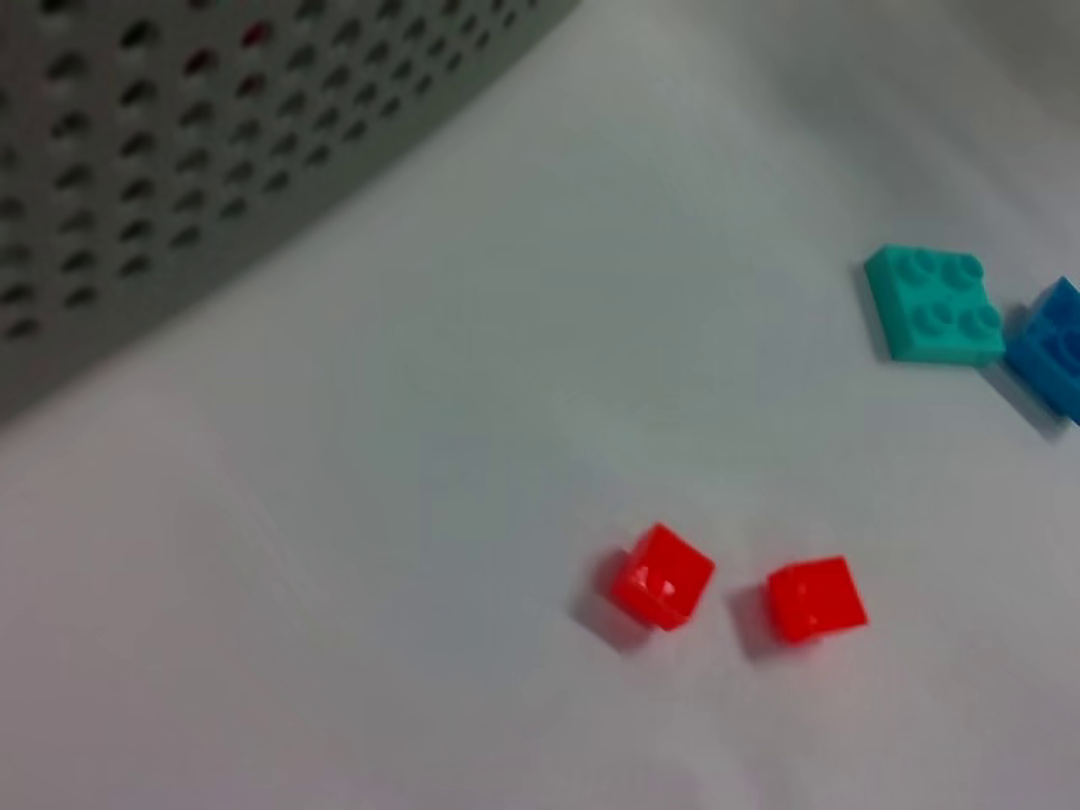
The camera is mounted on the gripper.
Camera distance of the teal block? Use m.

0.277 meters.

Looking at one of the red blocks, how wide is it? Use m.

0.018 meters.

